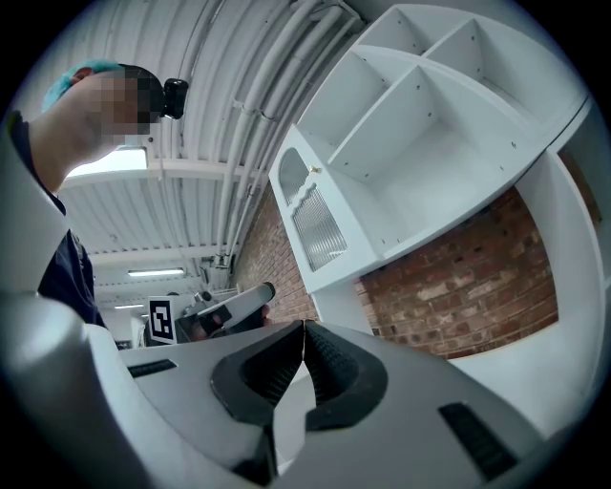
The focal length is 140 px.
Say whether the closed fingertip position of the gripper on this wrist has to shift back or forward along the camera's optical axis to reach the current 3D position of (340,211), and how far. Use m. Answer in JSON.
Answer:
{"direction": "forward", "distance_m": 0.256}

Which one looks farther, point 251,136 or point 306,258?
point 251,136

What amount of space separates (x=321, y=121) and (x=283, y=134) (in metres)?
0.738

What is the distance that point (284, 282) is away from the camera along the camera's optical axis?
130.6 cm

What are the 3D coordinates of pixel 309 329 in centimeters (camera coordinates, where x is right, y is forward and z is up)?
(0.2, 9.7, -5.9)

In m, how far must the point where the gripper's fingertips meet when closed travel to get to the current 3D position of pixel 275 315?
1.635

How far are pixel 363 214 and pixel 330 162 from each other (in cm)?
18.8

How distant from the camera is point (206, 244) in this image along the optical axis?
8.741 feet

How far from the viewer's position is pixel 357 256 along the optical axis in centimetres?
33.2

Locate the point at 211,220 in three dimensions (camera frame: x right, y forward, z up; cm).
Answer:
(-157.9, 213.7, 47.0)

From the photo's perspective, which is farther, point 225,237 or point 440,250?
point 225,237

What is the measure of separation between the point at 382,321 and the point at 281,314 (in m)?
1.096

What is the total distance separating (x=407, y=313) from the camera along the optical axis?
0.504 meters

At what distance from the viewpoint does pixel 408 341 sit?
0.489 m

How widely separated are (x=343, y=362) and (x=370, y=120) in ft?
1.574

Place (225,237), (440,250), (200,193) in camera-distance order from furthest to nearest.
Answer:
(225,237)
(200,193)
(440,250)

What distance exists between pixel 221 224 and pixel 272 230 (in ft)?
2.824

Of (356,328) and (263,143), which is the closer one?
(356,328)

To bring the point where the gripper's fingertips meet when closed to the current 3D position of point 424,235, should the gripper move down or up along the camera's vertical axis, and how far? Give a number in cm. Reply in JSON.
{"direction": "up", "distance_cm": 7.8}

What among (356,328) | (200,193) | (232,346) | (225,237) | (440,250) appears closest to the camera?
(232,346)

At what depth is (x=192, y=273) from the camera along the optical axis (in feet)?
11.268

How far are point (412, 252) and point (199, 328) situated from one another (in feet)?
2.151

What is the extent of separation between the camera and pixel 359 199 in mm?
405

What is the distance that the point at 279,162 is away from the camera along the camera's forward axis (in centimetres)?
61.7

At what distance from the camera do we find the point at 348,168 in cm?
43.5

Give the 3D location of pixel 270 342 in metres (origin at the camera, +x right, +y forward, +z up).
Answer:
(-0.021, 0.075, -0.055)

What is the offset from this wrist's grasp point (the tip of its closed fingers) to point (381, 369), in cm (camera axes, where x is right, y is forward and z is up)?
(4.1, -5.7, -0.2)
